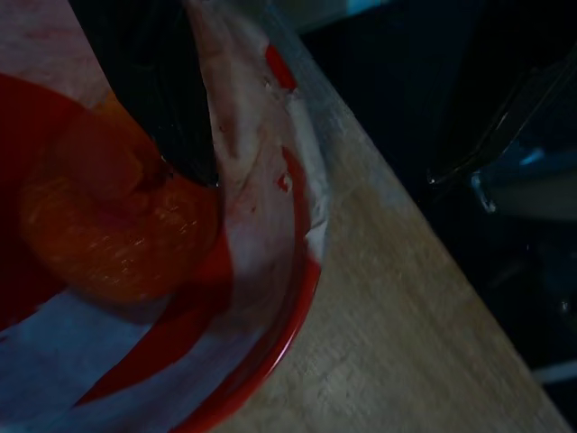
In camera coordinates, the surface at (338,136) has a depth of 172 mm.
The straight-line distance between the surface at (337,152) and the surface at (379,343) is 97 mm.
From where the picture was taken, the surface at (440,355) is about 179 mm away.
